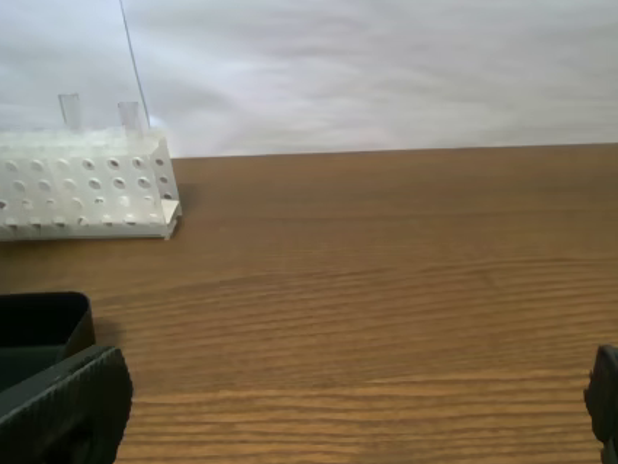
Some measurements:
Input: What depth would a depth sensor at the camera report for the white backdrop at (x=477, y=50)?
(a) 111.0 cm
(b) 55.1 cm
Output: b
Input: I'd like to know the distance between the white backdrop at (x=477, y=50) and the surface at (x=320, y=15).
(a) 19.2 cm
(b) 11.5 cm
Output: a
Input: Which sits in front relative to the camera, the surface at (x=610, y=413) or the surface at (x=23, y=56)?
(a) the surface at (x=23, y=56)
(b) the surface at (x=610, y=413)
Output: b
